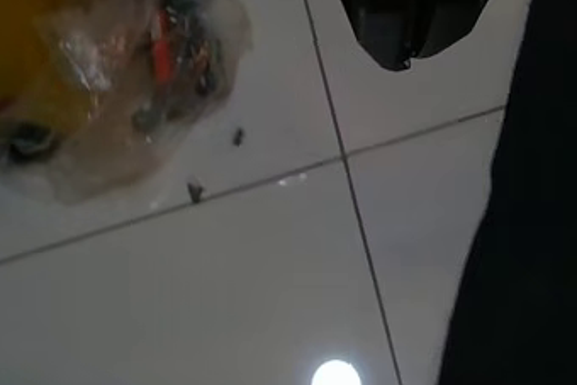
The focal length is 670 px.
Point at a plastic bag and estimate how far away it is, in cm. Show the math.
Location: (148, 50)
Opposite edges: (40, 25), (196, 121)
Span in pixels = √((196 − 40)² + (121 − 25)²) = 183 px
True span ≈ 19.1 cm
Distance = focal length × true span ÷ span in pixels = 670 × 19.1 ÷ 183 = 69.9 cm
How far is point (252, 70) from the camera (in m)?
0.76
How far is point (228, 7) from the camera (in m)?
0.79
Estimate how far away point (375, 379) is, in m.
0.63
